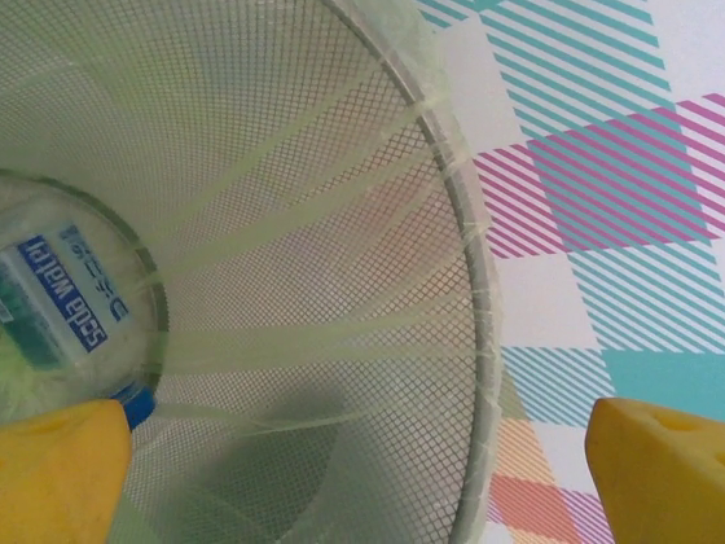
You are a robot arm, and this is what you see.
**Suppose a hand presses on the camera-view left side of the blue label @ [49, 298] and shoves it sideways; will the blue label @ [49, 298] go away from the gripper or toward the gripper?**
toward the gripper

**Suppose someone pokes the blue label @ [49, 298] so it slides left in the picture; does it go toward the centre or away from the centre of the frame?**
away from the centre

